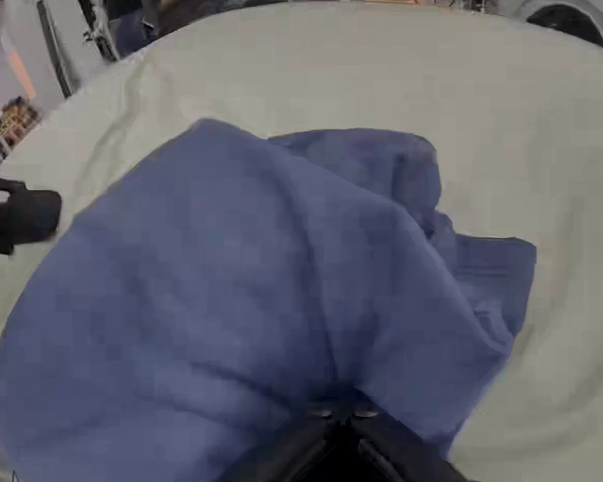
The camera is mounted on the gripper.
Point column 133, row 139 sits 10.2 in from the camera.
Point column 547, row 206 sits 4.6 in from the camera.
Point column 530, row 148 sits 5.7 in from the camera.
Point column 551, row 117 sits 6.5 in from the camera.
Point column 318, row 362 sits 3.7 in from the camera.
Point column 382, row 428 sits 2.9 in from the camera.
